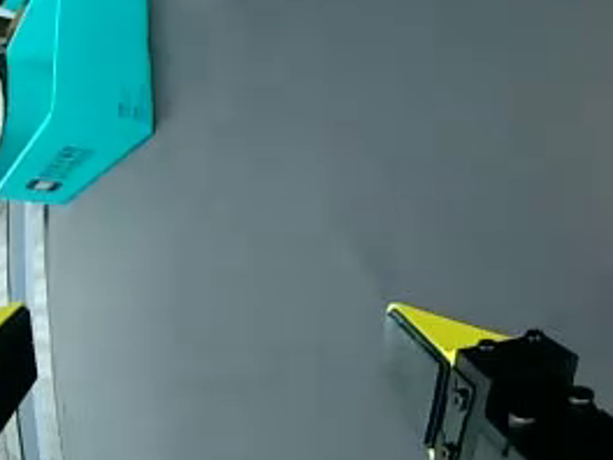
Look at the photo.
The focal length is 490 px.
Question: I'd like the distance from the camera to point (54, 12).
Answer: 69.4 centimeters.

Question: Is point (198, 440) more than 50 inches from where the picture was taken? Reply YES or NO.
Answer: NO.

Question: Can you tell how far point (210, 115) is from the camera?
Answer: 51.0 centimeters.

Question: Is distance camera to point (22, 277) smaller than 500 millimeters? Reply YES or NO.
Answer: NO.

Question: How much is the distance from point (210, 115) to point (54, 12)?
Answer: 44.4 centimeters.

